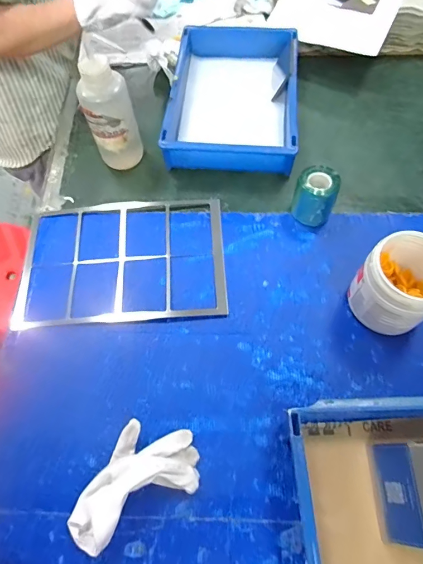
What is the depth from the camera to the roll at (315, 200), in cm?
55.2
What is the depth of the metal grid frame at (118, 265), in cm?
56.2
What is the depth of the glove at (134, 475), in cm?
41.5
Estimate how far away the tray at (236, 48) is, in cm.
65.8
